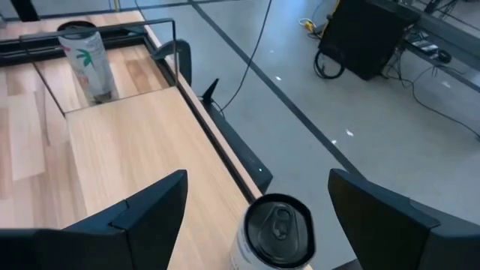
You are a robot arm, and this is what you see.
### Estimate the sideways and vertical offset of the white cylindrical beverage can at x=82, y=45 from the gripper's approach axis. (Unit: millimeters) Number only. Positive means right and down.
-247, -57

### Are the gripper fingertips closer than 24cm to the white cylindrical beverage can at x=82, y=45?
No.

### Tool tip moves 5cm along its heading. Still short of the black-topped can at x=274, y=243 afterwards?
No.

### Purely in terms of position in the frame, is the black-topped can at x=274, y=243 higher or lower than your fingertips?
Lower.

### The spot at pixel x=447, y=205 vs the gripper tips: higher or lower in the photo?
Lower.

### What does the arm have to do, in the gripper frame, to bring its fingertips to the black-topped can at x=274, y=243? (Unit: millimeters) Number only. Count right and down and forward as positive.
14, 69, 32

